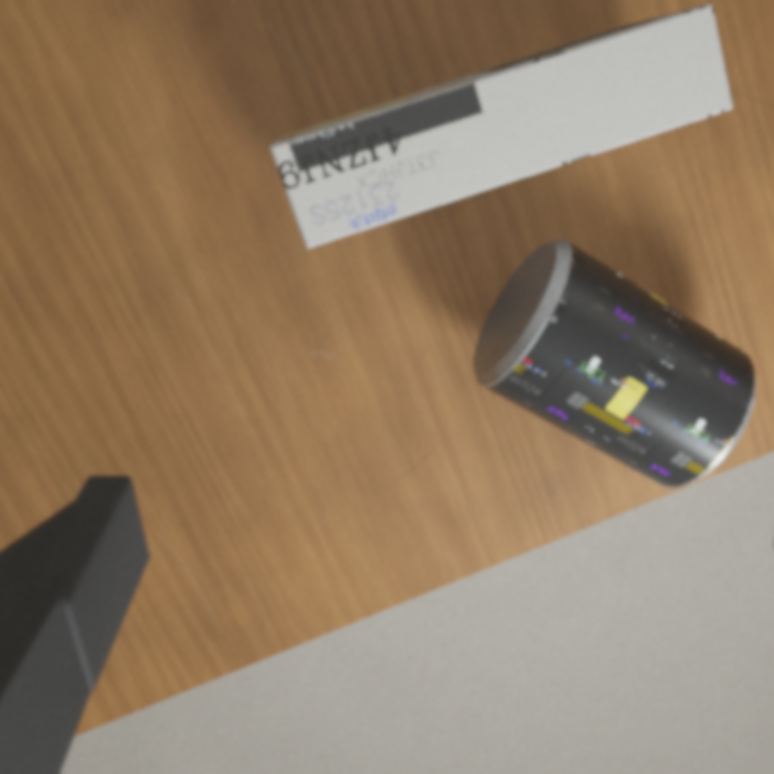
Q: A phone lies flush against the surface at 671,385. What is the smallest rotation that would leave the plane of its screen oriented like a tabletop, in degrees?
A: 14 deg
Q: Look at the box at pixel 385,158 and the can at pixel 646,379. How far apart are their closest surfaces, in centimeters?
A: 4 cm
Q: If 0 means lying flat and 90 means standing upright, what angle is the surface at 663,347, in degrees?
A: 34 deg
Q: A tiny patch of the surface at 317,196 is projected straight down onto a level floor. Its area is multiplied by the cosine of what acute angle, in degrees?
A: 0 deg
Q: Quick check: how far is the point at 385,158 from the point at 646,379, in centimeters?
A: 15 cm
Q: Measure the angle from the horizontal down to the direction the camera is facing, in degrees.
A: 73 deg
